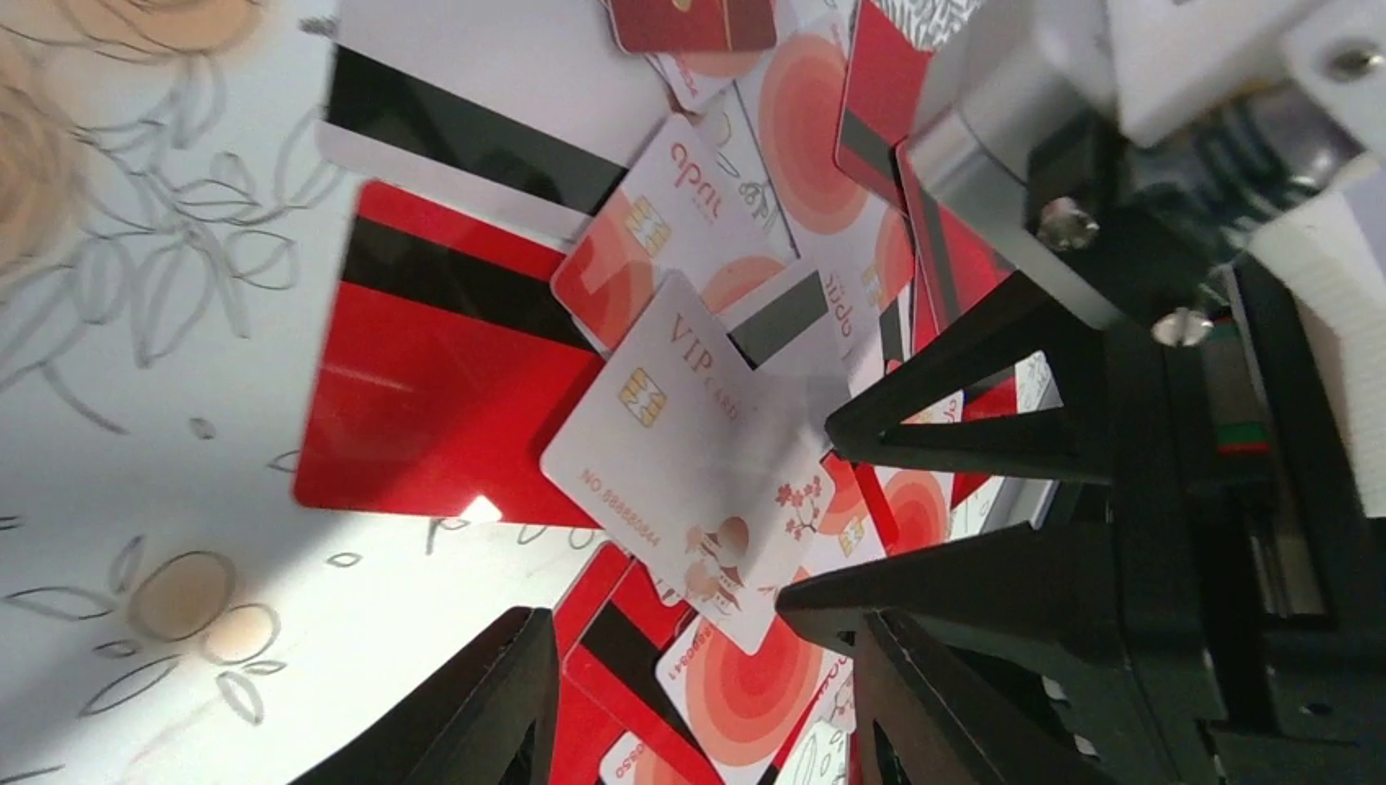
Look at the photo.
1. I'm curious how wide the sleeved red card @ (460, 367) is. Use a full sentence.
The physical width of the sleeved red card @ (460, 367) comes out to 5.3cm.
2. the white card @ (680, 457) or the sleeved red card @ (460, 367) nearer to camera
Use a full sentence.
Of the sleeved red card @ (460, 367) and the white card @ (680, 457), the one nearer the lens is the sleeved red card.
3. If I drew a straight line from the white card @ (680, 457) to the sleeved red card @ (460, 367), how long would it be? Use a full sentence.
The actual distance between the white card @ (680, 457) and the sleeved red card @ (460, 367) is close to 5.8cm.
